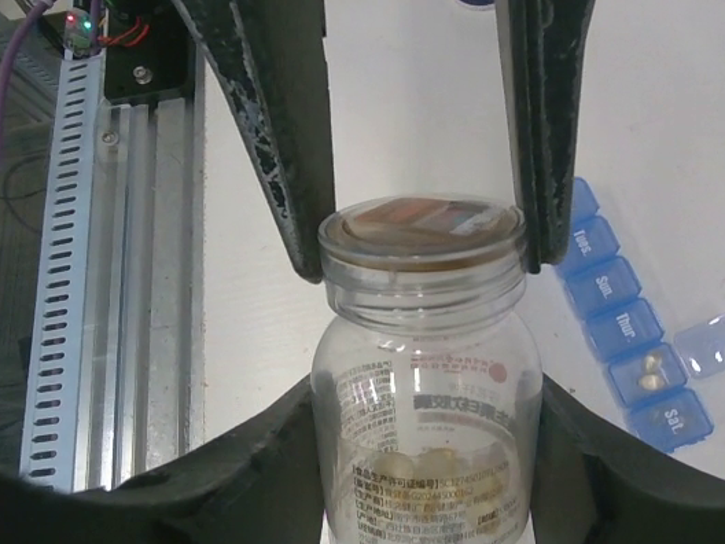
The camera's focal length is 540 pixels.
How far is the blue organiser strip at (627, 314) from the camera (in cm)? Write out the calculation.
True span ≈ 4.1 cm
Edge pixels: (586, 335), (650, 303)
Span in pixels = √((650 − 586)² + (335 − 303)²) = 72 px
Distance = focal length × true span ÷ span in pixels = 540 × 4.1 ÷ 72 = 30.8 cm
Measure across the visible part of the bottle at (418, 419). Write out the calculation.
True span ≈ 4.7 cm
Edge pixels: (315, 419), (537, 419)
Span in pixels = 537 − 315 = 222 px
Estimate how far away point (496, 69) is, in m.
0.387
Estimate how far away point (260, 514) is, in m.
0.081
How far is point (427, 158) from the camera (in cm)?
37.3
